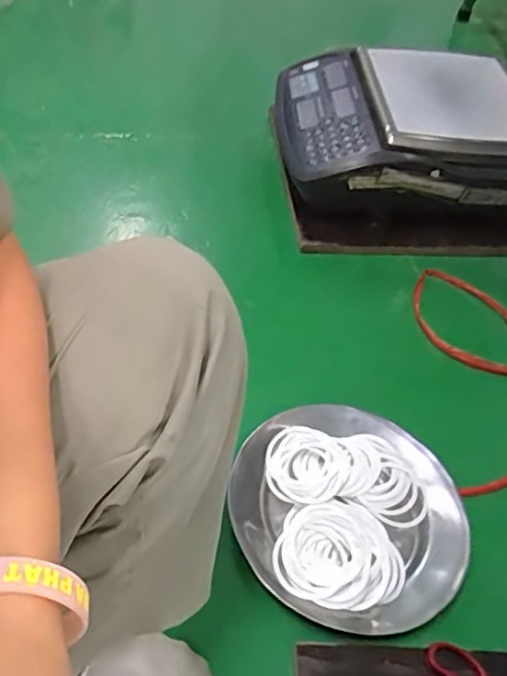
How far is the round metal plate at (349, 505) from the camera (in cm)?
58.6
